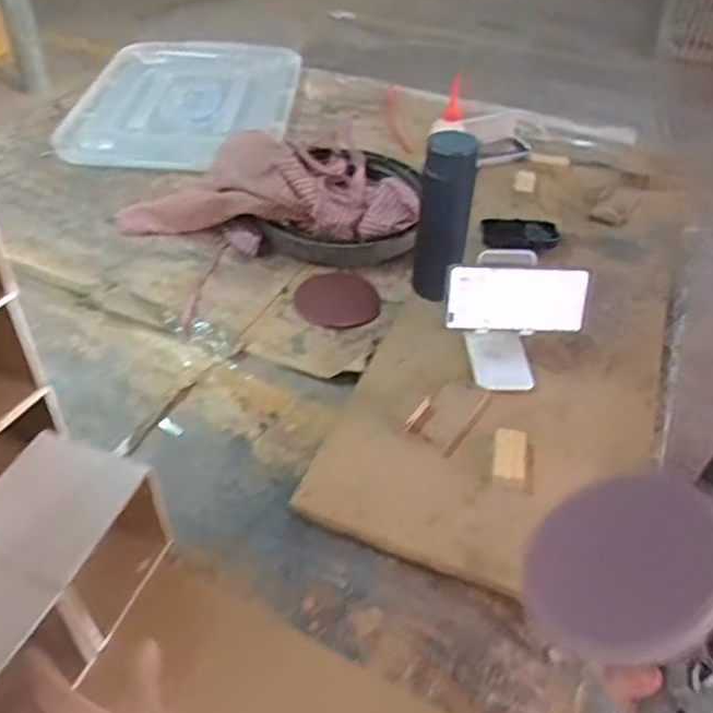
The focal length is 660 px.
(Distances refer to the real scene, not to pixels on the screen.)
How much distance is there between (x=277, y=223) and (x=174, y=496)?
45.3 centimetres

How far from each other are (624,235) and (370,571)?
67.5cm

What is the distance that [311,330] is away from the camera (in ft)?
2.858

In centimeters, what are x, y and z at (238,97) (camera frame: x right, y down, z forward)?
(-25.1, -55.0, 140.0)

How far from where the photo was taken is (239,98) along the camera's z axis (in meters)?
1.399

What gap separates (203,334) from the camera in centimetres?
83.7

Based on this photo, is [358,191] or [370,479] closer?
[370,479]

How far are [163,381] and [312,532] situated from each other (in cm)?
27.5

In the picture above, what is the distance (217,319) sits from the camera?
869 millimetres

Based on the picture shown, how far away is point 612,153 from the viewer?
1.270m

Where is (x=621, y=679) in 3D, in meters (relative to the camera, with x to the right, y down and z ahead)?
(0.146, 0.178, 0.373)

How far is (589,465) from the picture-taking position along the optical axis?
0.698 m

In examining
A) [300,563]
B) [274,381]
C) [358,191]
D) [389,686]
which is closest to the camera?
[389,686]

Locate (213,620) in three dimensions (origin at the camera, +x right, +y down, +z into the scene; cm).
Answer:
(-12.5, 23.1, 58.0)

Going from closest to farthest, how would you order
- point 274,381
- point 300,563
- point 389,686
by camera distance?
point 389,686 < point 300,563 < point 274,381

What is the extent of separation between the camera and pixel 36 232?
98.9 centimetres

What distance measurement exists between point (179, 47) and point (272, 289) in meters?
0.893

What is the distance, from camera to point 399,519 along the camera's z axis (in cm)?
64.6

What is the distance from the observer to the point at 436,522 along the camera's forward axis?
25.32 inches

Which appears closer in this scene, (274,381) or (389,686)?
(389,686)

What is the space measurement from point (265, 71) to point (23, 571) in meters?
1.276

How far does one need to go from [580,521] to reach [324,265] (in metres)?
0.592

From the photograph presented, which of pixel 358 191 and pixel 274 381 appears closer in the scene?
pixel 274 381
